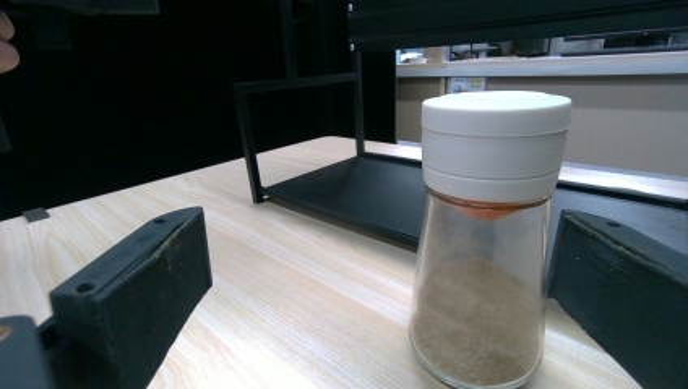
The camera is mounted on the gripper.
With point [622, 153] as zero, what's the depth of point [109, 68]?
-22.4 cm.

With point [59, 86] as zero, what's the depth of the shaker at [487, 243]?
-88.1 cm.

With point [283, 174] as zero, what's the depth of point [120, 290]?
-45.5 cm.

